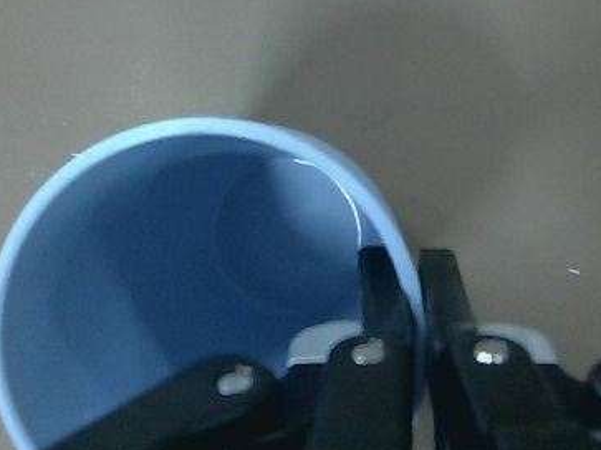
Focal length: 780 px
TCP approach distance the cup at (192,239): 6.4cm
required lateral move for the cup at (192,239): Left
